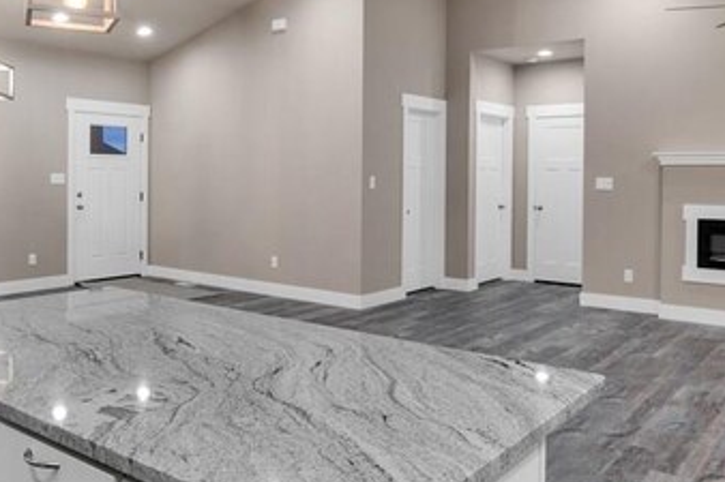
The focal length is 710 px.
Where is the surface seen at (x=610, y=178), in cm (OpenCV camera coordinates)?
(242, -62, 697)

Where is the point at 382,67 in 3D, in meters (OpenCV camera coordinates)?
(0.20, -1.73, 6.91)

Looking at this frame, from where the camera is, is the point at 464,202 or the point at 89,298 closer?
the point at 89,298

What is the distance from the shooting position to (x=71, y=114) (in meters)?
7.99

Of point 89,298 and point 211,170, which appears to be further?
point 211,170

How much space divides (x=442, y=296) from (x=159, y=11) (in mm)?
4275

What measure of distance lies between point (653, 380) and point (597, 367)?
0.41 m

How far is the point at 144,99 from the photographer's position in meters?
8.77

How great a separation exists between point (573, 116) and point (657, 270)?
96.7 inches

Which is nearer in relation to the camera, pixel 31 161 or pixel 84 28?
pixel 84 28

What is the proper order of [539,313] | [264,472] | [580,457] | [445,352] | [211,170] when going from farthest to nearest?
[211,170] → [539,313] → [580,457] → [445,352] → [264,472]

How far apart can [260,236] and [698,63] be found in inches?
182

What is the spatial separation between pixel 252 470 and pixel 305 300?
6.14 m

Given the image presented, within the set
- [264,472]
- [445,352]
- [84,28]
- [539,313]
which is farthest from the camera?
[539,313]

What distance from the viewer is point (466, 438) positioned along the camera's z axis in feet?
4.22

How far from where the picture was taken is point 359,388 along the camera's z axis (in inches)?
61.4

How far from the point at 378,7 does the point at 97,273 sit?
181 inches

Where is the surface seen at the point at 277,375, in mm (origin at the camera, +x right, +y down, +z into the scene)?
(-195, 305, 1654)

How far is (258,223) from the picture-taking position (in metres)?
7.69

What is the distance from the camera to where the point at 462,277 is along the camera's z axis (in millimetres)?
8021

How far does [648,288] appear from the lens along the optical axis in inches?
270

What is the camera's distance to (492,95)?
8341 mm

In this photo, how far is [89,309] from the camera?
239 centimetres
